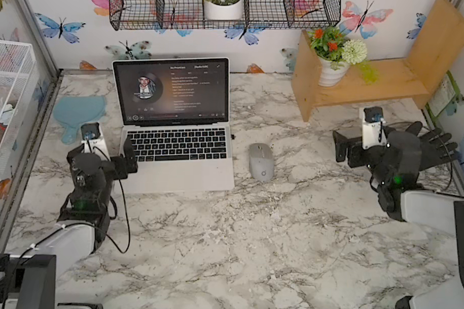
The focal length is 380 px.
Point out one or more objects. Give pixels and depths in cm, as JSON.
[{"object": "white ribbed flower pot", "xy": [330, 73], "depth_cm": 102.0}, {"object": "green artificial plant with flowers", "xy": [329, 44], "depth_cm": 97.4}]
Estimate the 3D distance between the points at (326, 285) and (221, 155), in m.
0.396
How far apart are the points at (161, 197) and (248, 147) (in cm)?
26.9
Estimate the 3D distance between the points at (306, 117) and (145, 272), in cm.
59.1
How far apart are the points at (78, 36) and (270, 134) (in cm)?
65.3
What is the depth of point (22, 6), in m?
1.047
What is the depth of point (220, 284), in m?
0.830
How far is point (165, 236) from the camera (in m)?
0.895
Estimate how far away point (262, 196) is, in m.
0.958
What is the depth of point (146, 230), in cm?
90.6
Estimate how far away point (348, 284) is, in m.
0.831
